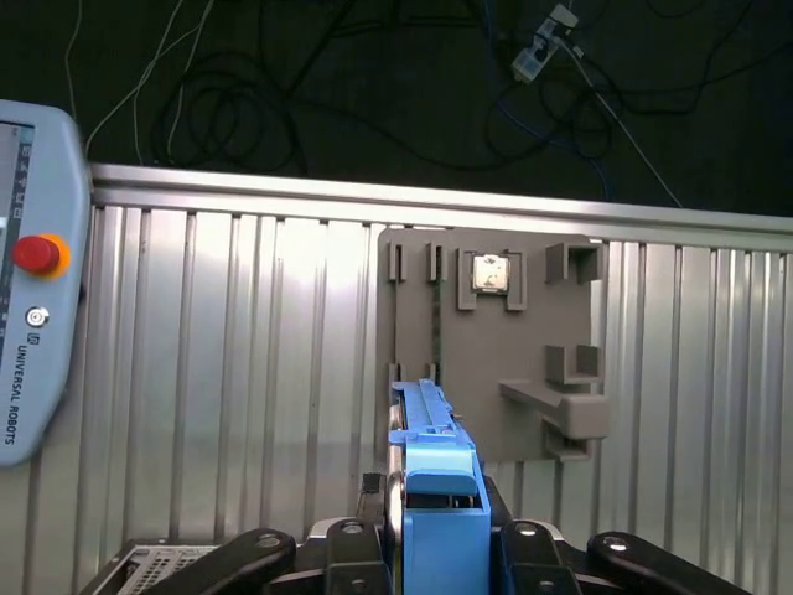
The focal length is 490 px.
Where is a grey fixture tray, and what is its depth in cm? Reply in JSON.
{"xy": [483, 310], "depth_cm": 45.8}
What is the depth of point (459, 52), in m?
1.26
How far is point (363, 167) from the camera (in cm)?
124.4
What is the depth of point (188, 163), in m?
1.20
